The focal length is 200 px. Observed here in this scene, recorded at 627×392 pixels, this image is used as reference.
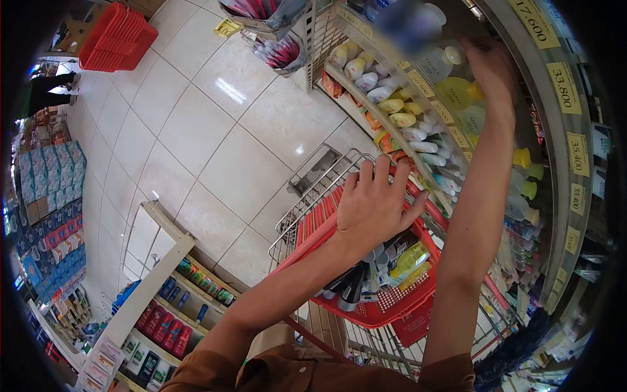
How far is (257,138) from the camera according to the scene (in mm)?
894

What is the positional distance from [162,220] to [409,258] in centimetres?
117.2

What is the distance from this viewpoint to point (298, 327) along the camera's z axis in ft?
1.04

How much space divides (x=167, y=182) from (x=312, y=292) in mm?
1057

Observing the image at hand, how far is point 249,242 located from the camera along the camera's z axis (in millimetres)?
1051

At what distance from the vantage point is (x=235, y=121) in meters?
0.86

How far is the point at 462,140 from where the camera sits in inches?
11.04

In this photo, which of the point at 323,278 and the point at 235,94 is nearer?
the point at 323,278

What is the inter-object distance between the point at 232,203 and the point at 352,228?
2.807ft

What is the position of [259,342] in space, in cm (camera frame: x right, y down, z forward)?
(-14.7, 39.7, 43.4)

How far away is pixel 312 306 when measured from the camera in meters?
0.66

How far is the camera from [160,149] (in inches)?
33.05

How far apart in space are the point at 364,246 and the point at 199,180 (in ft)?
3.14

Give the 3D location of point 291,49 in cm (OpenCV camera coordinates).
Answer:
(-4.5, -30.7, 33.0)

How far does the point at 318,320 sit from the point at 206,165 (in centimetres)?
86.9

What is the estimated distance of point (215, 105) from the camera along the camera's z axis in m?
0.82

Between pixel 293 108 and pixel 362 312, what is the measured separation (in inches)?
33.98

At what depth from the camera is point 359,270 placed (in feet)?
1.21

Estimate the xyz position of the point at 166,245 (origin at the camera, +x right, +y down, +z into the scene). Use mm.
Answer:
(-774, 250, 832)
